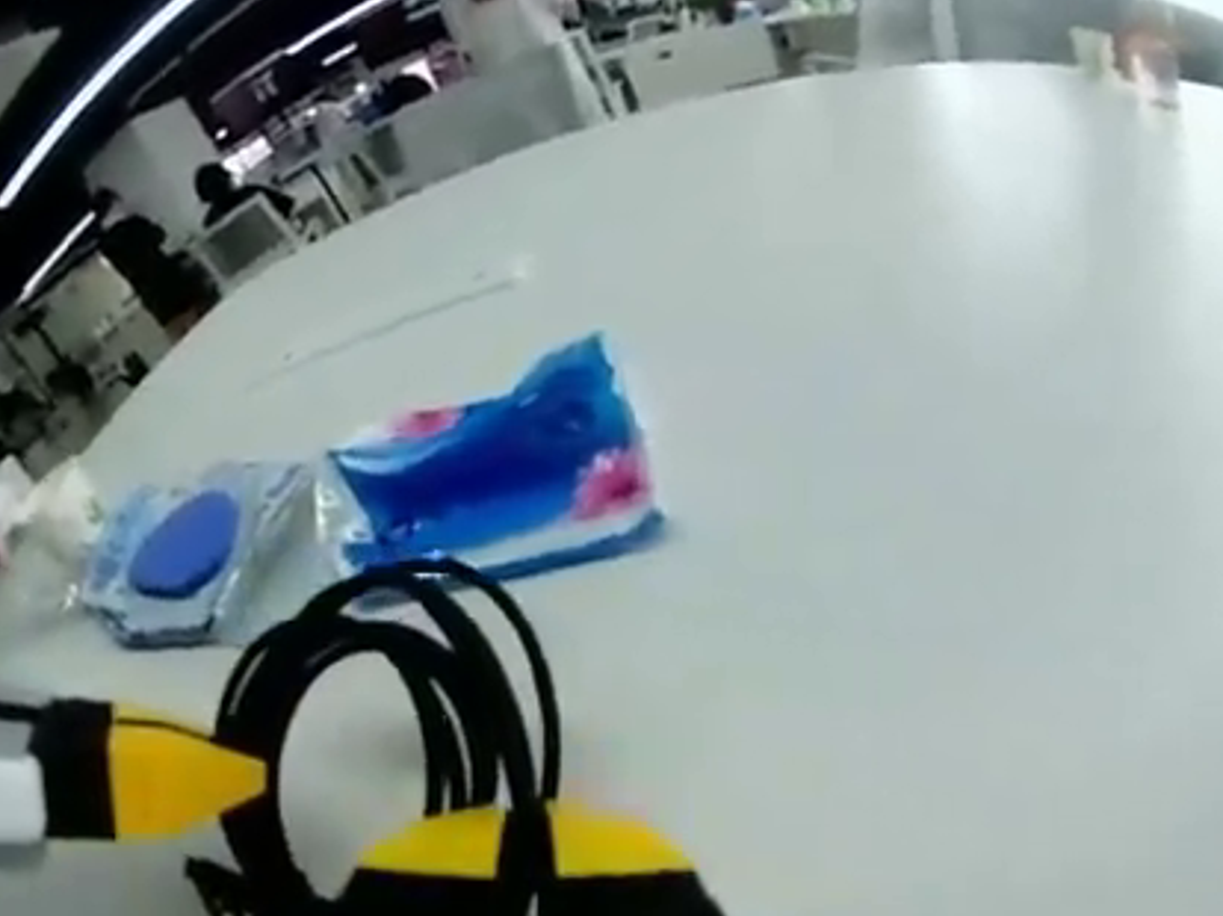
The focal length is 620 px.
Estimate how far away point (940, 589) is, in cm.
14.3
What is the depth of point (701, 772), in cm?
14.3
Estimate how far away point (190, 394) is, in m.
0.628
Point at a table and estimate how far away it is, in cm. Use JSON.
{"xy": [1029, 406], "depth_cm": 16.5}
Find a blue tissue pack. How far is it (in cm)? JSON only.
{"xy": [494, 459], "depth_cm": 23.8}
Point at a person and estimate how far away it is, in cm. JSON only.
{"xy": [509, 22], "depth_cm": 178.7}
